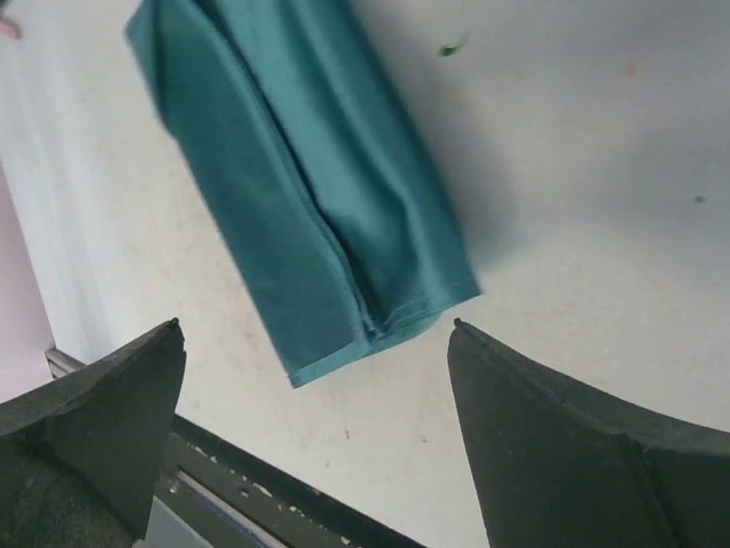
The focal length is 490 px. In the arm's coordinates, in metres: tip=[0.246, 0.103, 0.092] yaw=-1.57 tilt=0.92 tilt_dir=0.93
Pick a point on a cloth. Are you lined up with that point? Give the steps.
Cloth: at (284, 114)
Where the gripper would land if lowered straight down: (417, 282)
Offset right in the image ~ -0.105 m
Offset up in the image ~ 0.052 m
Image right, in the arm's axes = (cos(yaw), sin(yaw)) = (cos(-1.57), sin(-1.57)) = (0.001, -1.000)
Image up, in the arm's axes = (-sin(yaw), cos(yaw)) = (1.000, 0.001)
Move = offset right * image right + offset up * image up = -0.105 * (0.001, -1.000) + 0.052 * (1.000, 0.001) = (0.052, 0.105) m
Goal = tip + move = (0.246, 0.103) + (0.052, 0.105) = (0.298, 0.208) m
Length of the move = sqrt(0.052**2 + 0.105**2) = 0.117 m
Lined up (within 0.02 m)? 0.117 >= 0.02, so no
